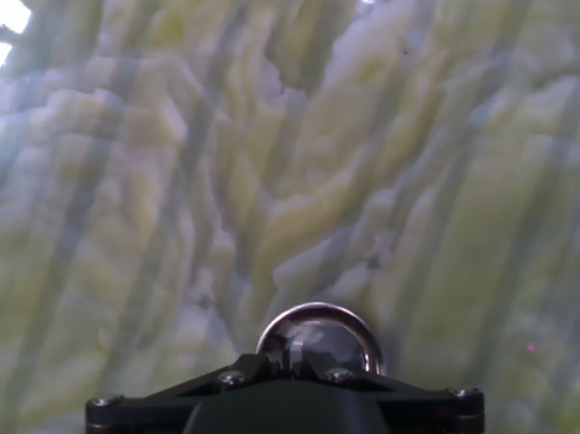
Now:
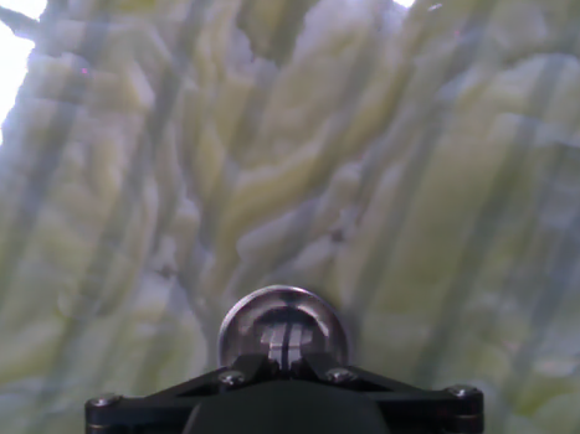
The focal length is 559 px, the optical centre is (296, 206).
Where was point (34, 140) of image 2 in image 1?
[70, 177]
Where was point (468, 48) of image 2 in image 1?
[498, 72]
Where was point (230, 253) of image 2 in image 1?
[266, 282]
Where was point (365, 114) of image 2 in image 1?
[397, 140]
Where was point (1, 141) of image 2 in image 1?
[37, 178]
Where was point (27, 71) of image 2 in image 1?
[60, 108]
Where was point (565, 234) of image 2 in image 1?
out of view
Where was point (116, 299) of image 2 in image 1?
[155, 331]
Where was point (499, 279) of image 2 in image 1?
[536, 300]
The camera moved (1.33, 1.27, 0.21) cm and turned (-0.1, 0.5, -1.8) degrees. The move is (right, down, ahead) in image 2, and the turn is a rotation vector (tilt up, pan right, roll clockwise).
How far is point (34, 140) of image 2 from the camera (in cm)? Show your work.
In image 1: (70, 177)
Lens distortion: small
Corrected for the turn = (70, 177) rotated by (0.1, -0.5, 1.8) degrees = (65, 169)
Disparity in x = 65 - 34 = 31 px
Pixels from centre = 65 - 296 = -231 px
Depth = (focal length * move right - pixels from centre * move ahead) / disparity = (559 * 1.33 - (-231) * 0.21) / 31 = (743.47 - (-48.51)) / 31 = 791.98 / 31 = 25.5 cm
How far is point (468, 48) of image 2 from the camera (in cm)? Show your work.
In image 1: (498, 72)
Lens distortion: small
Corrected for the turn = (498, 72) rotated by (0.1, -0.5, 1.8) degrees = (497, 78)
Disparity in y = 78 - 48 = 30 px
Pixels from centre = 78 - 206 = -128 px
Depth = (focal length * move down - pixels from centre * move ahead) / disparity = (559 * 1.27 - (-128) * 0.21) / 30 = (709.93 - (-26.88)) / 30 = 736.81 / 30 = 24.6 cm
